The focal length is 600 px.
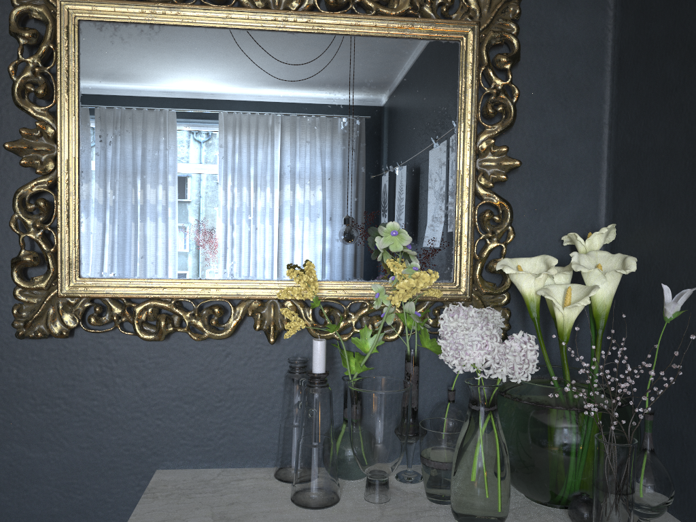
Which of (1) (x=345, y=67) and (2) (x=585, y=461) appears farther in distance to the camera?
(1) (x=345, y=67)

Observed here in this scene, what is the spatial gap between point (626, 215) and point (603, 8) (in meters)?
0.47

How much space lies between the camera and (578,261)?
1182 mm

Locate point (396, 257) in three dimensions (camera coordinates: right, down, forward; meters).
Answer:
(0.11, -0.03, 1.31)

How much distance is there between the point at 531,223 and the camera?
1354 mm

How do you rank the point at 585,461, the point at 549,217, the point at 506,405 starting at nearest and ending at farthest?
the point at 585,461, the point at 506,405, the point at 549,217

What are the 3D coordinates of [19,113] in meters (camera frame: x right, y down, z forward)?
(-0.67, -0.32, 1.23)

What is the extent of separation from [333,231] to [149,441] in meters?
0.60

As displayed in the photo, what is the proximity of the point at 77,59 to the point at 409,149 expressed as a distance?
2.30 feet

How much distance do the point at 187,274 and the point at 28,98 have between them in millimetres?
466

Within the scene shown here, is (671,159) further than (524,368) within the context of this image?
Yes

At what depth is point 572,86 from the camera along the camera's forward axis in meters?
1.35

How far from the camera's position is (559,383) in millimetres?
1292

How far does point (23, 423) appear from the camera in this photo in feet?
4.15

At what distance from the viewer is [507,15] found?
1.30m

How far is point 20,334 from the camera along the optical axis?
122cm

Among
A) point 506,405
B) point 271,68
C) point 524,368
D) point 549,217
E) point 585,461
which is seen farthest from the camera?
point 549,217

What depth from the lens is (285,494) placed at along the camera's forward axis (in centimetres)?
119

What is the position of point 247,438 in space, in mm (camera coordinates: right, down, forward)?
(-220, 365, 1314)

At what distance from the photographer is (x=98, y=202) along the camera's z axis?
1.24 meters

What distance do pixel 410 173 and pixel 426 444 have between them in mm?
560

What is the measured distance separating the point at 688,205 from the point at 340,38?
0.75 metres

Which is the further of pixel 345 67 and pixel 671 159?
pixel 345 67
